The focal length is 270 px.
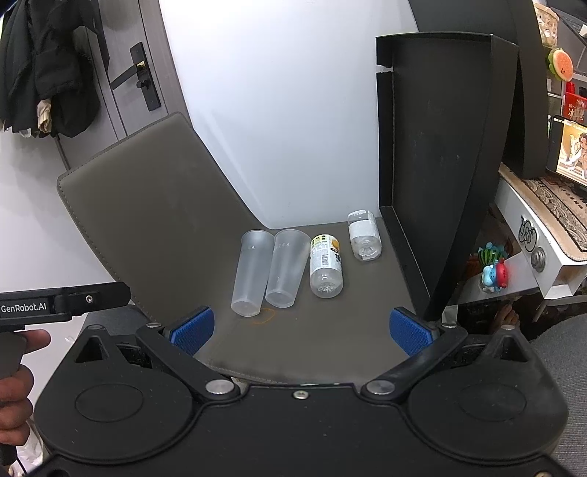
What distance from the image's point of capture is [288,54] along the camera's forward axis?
1.548 feet

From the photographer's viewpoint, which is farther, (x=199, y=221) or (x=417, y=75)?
(x=199, y=221)

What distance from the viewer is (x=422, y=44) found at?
28.3cm

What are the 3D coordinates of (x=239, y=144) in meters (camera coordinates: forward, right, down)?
(0.634, -0.156, -0.253)

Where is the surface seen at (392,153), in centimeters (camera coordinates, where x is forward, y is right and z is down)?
(54.0, 19.4, -19.8)

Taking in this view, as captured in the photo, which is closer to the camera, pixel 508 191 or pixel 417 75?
pixel 508 191

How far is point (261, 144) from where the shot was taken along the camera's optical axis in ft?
2.04

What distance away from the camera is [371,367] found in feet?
1.19

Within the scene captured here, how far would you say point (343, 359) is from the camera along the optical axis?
0.39 meters

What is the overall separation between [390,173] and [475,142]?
1.155 feet

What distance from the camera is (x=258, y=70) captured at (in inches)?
19.93

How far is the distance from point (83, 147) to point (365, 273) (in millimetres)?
1095

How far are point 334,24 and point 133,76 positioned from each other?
56.5 cm

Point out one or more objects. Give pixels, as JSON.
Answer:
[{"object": "cluttered shelf", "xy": [560, 91]}]

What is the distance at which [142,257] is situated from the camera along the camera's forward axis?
405mm

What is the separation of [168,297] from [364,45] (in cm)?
60.2

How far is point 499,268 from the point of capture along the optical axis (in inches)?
8.62

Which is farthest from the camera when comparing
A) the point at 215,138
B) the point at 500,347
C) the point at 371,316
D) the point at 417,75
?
the point at 215,138
